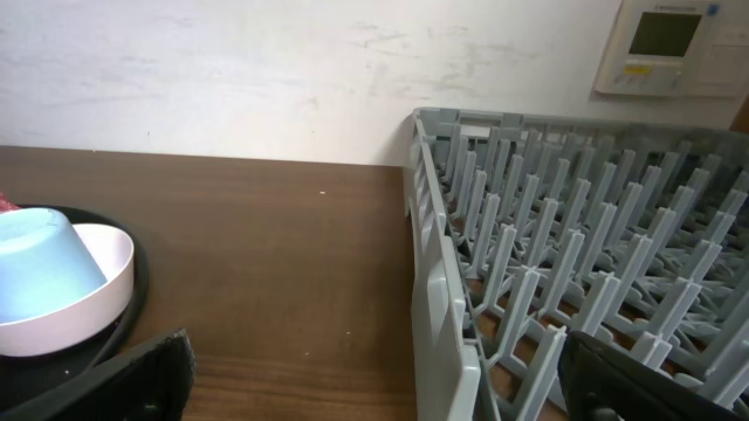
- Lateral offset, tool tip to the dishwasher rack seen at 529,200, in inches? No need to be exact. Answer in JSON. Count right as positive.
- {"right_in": 7}
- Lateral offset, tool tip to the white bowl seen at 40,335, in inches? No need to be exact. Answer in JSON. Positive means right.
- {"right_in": -9}
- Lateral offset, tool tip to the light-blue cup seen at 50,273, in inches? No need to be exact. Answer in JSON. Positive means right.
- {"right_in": -9}
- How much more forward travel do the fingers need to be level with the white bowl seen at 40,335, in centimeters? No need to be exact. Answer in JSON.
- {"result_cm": 13}
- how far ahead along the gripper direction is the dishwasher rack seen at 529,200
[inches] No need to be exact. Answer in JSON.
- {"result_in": 13}
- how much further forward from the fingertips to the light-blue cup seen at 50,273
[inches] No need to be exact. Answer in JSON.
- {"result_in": 6}
